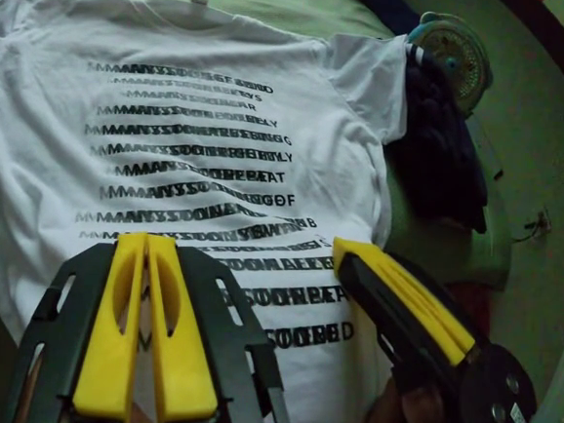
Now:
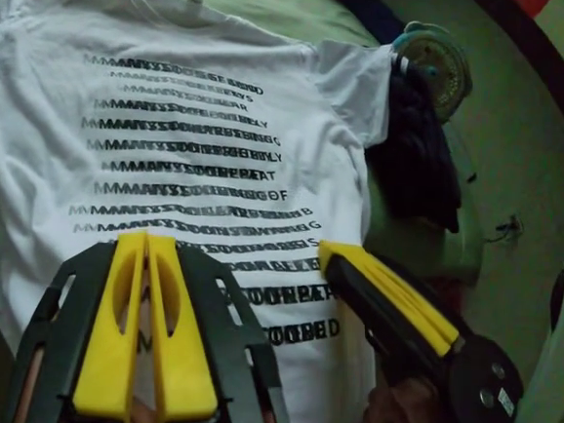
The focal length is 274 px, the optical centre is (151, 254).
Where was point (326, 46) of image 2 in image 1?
[339, 40]
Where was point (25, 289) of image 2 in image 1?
[33, 293]
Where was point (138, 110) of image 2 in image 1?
[141, 115]
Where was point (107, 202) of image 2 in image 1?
[113, 207]
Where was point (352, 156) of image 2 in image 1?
[370, 153]
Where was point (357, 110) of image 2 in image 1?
[374, 105]
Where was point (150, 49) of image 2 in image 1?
[154, 53]
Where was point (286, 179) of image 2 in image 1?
[297, 180]
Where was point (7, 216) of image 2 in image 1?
[12, 222]
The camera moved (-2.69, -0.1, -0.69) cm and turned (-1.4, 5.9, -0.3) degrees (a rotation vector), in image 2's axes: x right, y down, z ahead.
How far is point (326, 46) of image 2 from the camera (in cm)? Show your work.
Same point in image 1: (339, 40)
Lens distortion: too large to triangulate
Estimated depth ~ 40.1 cm
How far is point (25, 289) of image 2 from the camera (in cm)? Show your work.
Same point in image 1: (33, 293)
Lens distortion: too large to triangulate
Estimated depth ~ 25.8 cm
